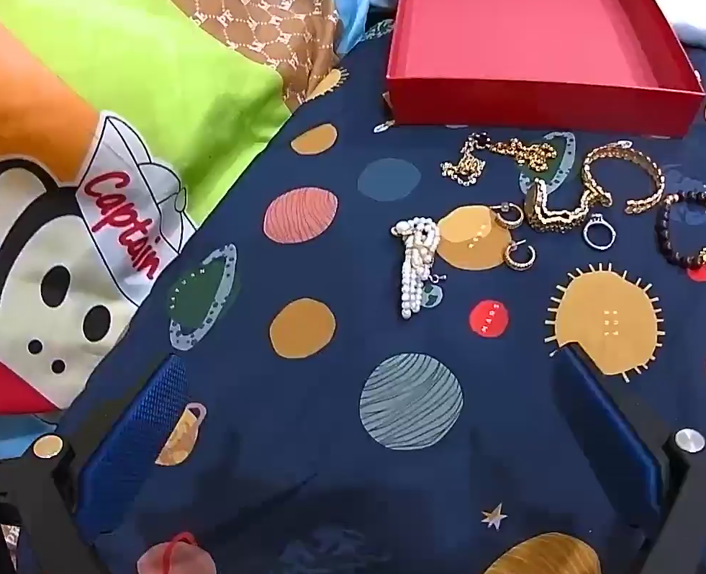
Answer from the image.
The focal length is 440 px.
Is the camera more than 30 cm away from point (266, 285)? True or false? false
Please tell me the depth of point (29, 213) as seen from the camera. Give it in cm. about 20.1 cm
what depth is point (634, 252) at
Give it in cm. about 22.0 cm
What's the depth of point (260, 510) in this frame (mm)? about 179 mm
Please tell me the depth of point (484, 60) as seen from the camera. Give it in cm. about 32.9 cm
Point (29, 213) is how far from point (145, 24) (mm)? about 160 mm
